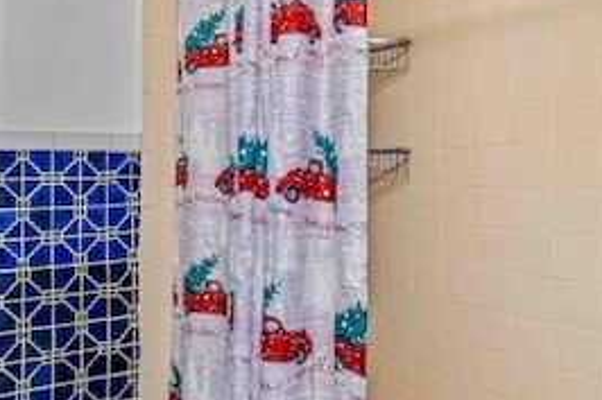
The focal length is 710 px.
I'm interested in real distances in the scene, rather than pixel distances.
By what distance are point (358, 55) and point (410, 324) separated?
3.76 feet

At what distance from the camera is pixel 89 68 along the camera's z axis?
5.88 feet

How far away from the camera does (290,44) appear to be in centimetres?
134

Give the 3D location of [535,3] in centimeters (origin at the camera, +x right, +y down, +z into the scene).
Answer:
(57, -49, 187)

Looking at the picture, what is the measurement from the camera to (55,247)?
1.75 meters

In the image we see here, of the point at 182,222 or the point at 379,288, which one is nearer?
the point at 182,222

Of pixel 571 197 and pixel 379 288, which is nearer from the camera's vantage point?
pixel 571 197

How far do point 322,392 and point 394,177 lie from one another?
1051mm

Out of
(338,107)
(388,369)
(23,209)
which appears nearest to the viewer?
(338,107)

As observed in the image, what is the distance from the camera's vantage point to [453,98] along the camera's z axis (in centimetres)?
208

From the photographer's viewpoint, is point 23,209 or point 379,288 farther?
point 379,288

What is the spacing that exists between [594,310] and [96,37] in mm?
1390

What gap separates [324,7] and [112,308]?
994 millimetres

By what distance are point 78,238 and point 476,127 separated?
3.66 ft

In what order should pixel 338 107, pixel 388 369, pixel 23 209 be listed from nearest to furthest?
1. pixel 338 107
2. pixel 23 209
3. pixel 388 369

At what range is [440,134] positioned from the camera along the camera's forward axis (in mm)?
2120

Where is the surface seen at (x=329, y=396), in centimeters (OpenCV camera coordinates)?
(5, 36, 133)

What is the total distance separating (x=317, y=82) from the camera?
4.37ft

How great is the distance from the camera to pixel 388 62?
228 cm

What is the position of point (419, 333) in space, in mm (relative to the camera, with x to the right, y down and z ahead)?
(343, 397, 2186)

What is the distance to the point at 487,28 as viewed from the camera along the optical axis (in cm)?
199

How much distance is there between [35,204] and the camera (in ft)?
5.60

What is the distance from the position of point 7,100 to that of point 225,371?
83 centimetres
